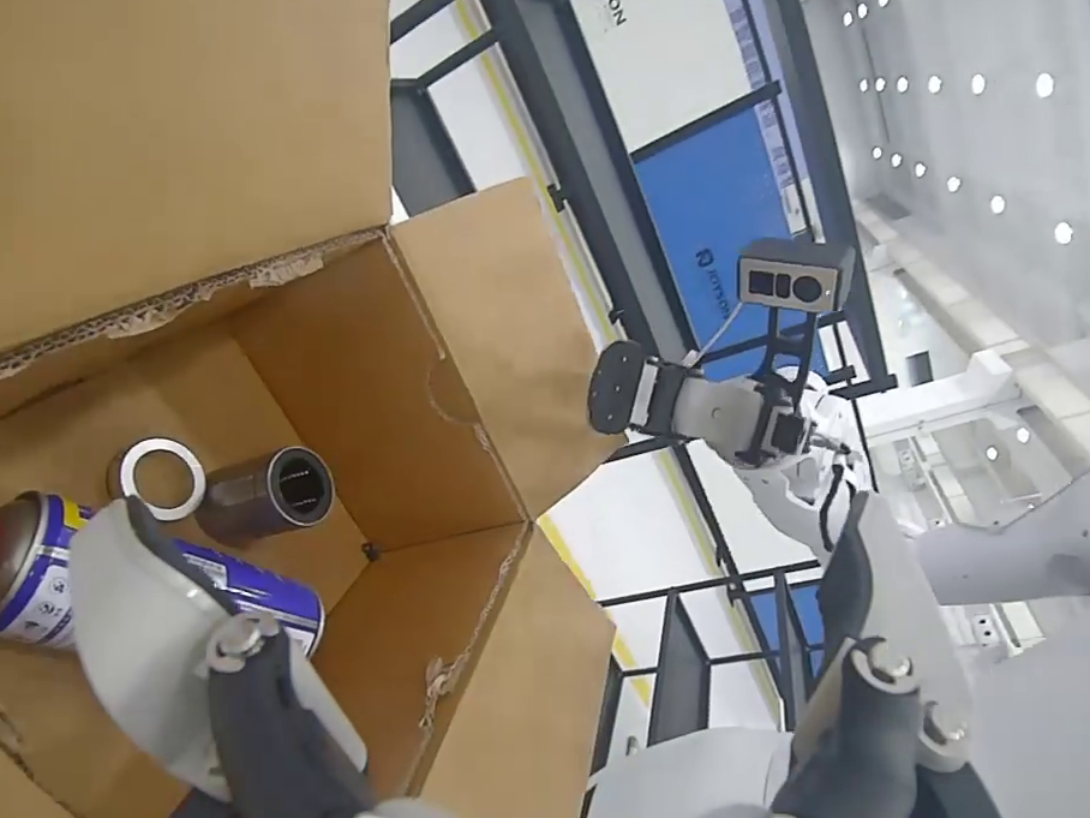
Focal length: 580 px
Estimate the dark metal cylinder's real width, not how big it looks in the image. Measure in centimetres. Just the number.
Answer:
4.6
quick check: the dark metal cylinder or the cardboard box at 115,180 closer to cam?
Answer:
cardboard box
